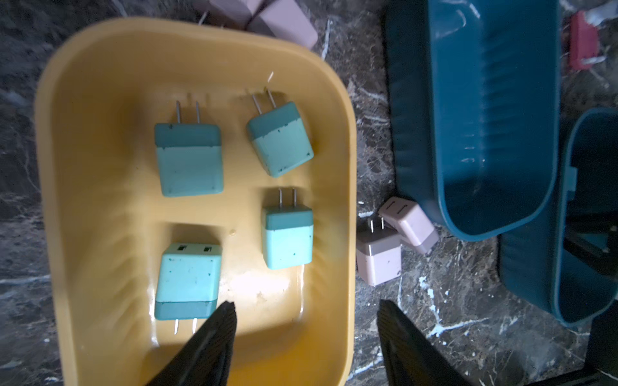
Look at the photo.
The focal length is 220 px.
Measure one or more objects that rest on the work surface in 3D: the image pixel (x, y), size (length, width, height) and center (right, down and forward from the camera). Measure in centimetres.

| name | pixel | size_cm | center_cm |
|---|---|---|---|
| pink usb charger | [416, 231] | [4.8, 3.0, 4.0] | [9.6, 3.0, 22.5] |

